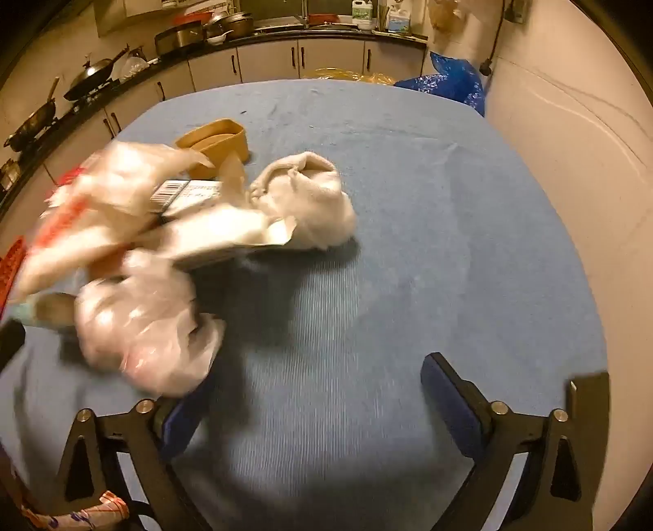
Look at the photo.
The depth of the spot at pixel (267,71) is 106.5 cm.
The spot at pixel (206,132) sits 20.6 cm from the camera.
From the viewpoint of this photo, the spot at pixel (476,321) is 12.9 cm away.
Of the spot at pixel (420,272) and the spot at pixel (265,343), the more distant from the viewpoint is the spot at pixel (420,272).
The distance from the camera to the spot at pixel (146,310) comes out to 7.2 cm.
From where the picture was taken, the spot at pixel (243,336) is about 12.6 cm away.
